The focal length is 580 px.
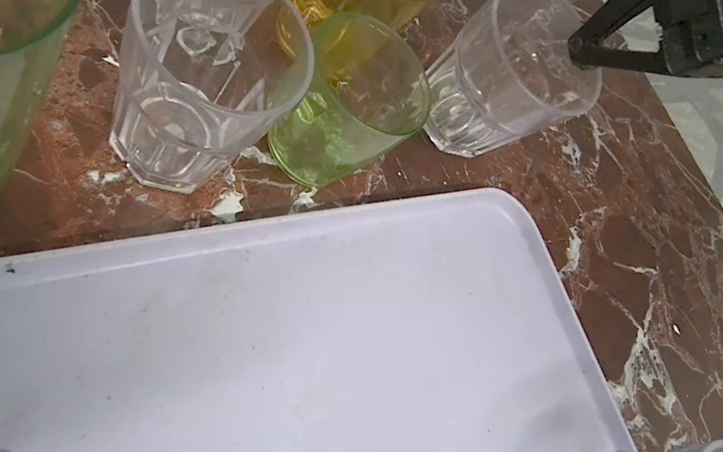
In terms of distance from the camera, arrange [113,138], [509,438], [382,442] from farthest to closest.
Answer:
[509,438] → [382,442] → [113,138]

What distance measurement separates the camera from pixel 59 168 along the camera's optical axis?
0.27 metres

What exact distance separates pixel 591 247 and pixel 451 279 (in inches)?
6.57

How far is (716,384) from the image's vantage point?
20.25 inches

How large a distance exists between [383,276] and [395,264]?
0.51 inches

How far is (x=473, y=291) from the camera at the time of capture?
1.280ft

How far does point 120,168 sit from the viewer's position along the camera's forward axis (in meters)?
0.29

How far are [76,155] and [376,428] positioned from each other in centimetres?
20.0

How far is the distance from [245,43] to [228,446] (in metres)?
0.18

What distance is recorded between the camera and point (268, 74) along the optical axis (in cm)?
28.7

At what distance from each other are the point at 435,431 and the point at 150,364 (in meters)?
0.16

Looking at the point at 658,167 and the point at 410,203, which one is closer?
the point at 410,203

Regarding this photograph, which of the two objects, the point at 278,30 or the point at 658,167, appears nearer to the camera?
the point at 278,30

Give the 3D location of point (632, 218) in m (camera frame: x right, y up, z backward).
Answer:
(0.239, 0.010, -0.545)

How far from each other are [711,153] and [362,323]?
1.837 feet

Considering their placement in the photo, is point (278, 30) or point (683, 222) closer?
point (278, 30)

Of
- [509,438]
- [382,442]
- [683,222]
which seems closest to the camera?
[382,442]

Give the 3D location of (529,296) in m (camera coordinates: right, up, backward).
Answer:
(0.113, -0.043, -0.419)

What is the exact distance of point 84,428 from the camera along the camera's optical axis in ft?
0.77

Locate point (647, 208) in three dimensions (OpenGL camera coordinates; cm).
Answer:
(26.3, 1.9, -56.7)

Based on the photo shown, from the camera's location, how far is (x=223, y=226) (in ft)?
0.96

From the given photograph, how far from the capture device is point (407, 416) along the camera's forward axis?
0.33 meters

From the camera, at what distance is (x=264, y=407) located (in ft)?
0.93
